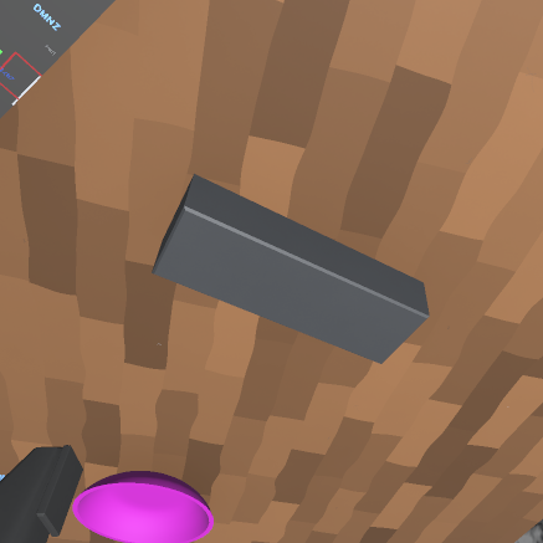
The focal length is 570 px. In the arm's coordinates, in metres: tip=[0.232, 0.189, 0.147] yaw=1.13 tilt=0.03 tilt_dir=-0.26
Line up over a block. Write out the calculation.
Block: at (288, 273)
Going straight down, the gripper lands at: (328, 152)
Error right in the image: about -0.015 m
Error up in the image: about -0.039 m
Image right, in the arm's axes = (cos(yaw), sin(yaw)) = (cos(1.13), sin(1.13)) = (0.427, 0.904)
Image up, in the arm's axes = (-sin(yaw), cos(yaw)) = (-0.904, 0.427)
Move = error right * image right + error up * image up = -0.015 * (0.427, 0.904) + (-0.039) * (-0.904, 0.427) = (0.029, -0.030) m
Goal = tip + move = (0.232, 0.189) + (0.029, -0.030) = (0.261, 0.159) m
Distance to move = sqrt(0.029^2 + (-0.030)^2) = 0.042 m
Lined up before the move (within 0.02 m)? 0.042 >= 0.02, so no
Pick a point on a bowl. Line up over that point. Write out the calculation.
Bowl: at (144, 510)
Going straight down, the gripper lands at: (328, 152)
Error right in the image: about -0.125 m
Error up in the image: about -0.269 m
Image right, in the arm's axes = (cos(yaw), sin(yaw)) = (cos(1.13), sin(1.13)) = (0.427, 0.904)
Image up, in the arm's axes = (-sin(yaw), cos(yaw)) = (-0.904, 0.427)
Move = error right * image right + error up * image up = -0.125 * (0.427, 0.904) + (-0.269) * (-0.904, 0.427) = (0.190, -0.228) m
Goal = tip + move = (0.232, 0.189) + (0.190, -0.228) = (0.422, -0.039) m
Distance to move = sqrt(0.190^2 + (-0.228)^2) = 0.297 m
Lined up before the move (within 0.02 m)? 0.297 >= 0.02, so no
